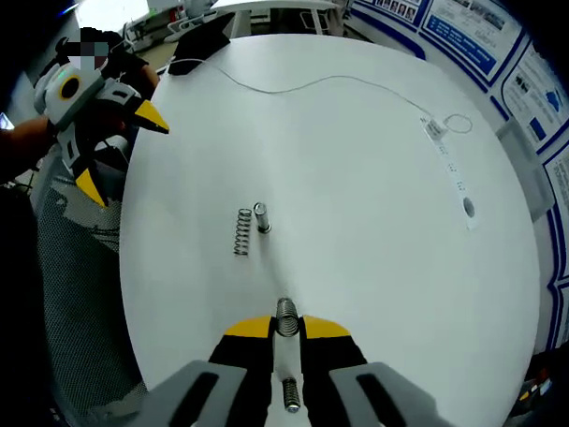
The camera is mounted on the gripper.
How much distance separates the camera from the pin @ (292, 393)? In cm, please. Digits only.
14.2
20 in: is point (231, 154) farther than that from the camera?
Nope.
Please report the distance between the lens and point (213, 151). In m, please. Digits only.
0.265
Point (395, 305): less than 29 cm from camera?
Yep.
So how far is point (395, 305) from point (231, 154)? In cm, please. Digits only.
29.5
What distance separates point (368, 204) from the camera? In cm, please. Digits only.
24.3
